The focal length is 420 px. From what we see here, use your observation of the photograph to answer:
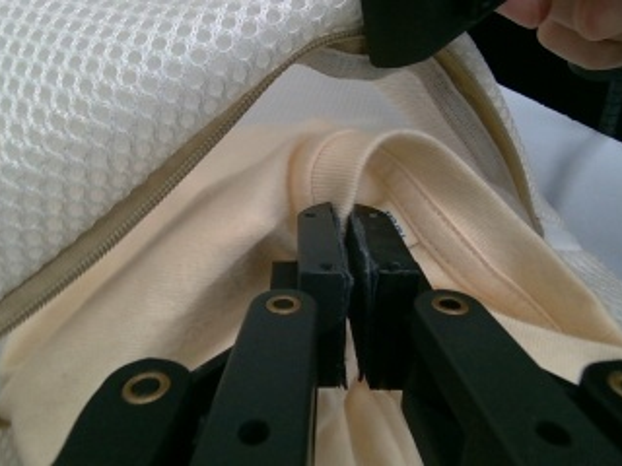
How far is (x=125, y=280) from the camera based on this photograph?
0.414 feet

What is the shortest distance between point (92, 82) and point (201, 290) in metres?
0.059

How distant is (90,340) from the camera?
11.3 centimetres

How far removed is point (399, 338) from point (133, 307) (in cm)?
7.7

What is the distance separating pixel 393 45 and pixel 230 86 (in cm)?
3.8

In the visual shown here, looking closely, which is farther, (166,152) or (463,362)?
(166,152)

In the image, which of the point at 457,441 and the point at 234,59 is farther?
the point at 234,59

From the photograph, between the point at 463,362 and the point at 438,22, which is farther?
the point at 438,22

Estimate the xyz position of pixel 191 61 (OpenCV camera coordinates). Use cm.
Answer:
(-2.6, -3.7, 9.1)

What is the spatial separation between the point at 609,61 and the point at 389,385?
0.153 metres

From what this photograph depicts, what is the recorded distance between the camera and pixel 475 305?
75 millimetres

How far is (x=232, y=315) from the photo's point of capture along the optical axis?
128 millimetres

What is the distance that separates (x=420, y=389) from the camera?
7.7cm

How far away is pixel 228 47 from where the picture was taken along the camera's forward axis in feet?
0.301

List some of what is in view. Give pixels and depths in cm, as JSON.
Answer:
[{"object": "cream garment", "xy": [205, 270], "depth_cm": 12.0}]

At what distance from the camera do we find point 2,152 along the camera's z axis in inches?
3.58

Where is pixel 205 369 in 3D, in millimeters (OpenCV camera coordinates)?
(-18, 23, 69)

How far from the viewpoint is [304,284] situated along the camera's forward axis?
0.082 metres
